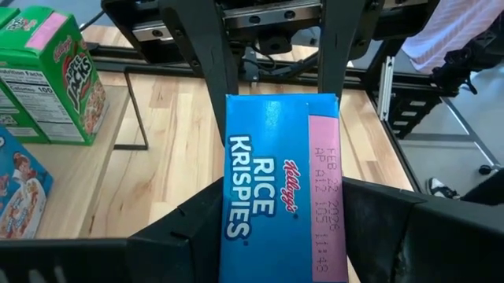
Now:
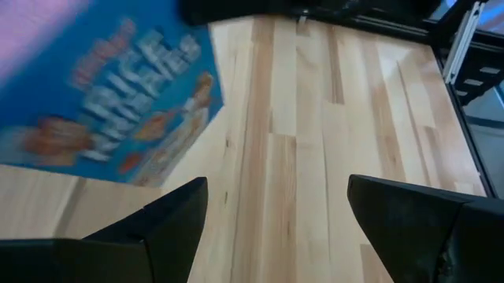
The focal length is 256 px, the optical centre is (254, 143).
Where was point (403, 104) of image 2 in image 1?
[347, 144]
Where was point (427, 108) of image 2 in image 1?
[367, 145]
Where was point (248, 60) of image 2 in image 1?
[210, 125]
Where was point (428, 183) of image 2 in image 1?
hidden
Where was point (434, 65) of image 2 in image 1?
[369, 106]
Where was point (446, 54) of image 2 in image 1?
[377, 96]
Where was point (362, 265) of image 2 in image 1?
out of view
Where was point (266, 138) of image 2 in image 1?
hidden
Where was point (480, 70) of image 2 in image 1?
[410, 104]
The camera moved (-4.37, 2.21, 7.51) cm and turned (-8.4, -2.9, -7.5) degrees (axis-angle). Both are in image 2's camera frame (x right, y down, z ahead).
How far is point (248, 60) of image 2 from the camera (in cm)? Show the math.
Match in image 1: (210, 125)
Lens distortion: small
Without the rotation = (210, 125) rotated by (8.4, 2.9, 7.5) degrees = (228, 82)
Disparity in y = 82 − 60 = 22 px
Pixels from centre = 82 − 143 = -61 px
Depth = (focal length × move down − pixels from centre × move ahead) / disparity = (256 × 2.21 − (-61) × 7.51) / 22 = (565.76 − (-458.11)) / 22 = 1023.87 / 22 = 46.5 cm
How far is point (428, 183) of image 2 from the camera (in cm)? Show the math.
Match in image 1: hidden, so can't triangulate
Estimated depth ≈ 40.6 cm
